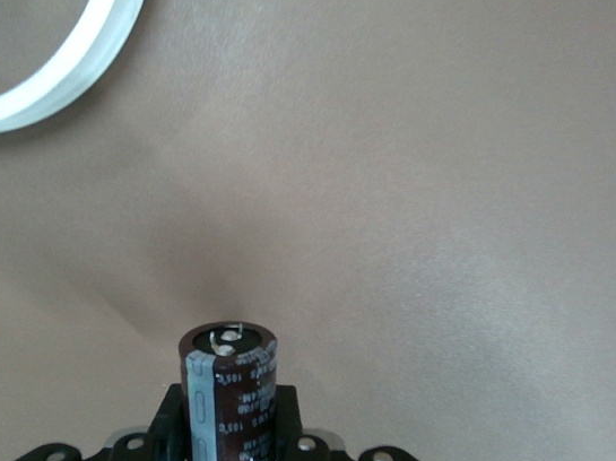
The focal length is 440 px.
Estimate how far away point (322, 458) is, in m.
0.112
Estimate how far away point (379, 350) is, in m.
0.195
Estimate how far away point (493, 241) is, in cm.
18.0
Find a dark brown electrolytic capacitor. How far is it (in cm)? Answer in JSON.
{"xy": [231, 400], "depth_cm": 12.3}
